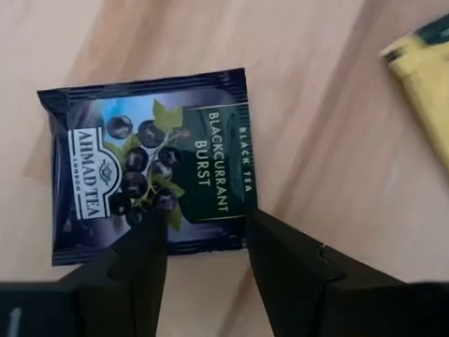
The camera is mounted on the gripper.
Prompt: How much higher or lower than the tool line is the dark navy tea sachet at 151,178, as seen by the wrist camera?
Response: Up by 0.016 meters.

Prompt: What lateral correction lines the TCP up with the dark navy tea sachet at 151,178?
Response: Left by 0.021 meters.

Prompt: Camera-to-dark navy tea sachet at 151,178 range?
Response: 0.108 meters.

